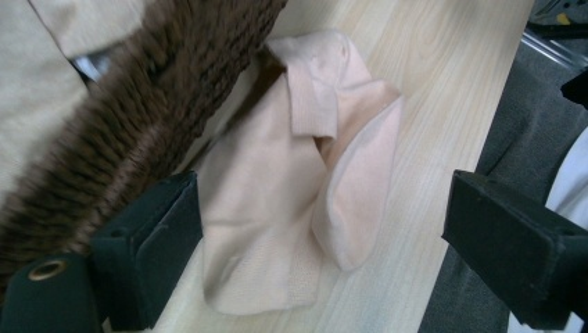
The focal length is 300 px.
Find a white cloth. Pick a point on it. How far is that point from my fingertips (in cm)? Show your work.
Where the fingertips would meet: pixel (319, 186), depth: about 11.4 cm
White cloth: pixel (294, 172), depth: about 18.6 cm
Ahead = object depth - fingertip depth = 18.6 - 11.4 = 7.2 cm
Right of the fingertips: about -0.9 cm
Down from the fingertips: about -0.4 cm
Distance = sqrt(ahead^2 + right^2 + down^2) = sqrt(7.2^2 + (-0.9)^2 + (-0.4)^2) = 7.3 cm
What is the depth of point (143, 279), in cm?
6.2
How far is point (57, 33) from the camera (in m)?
0.156
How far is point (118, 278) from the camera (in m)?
0.060
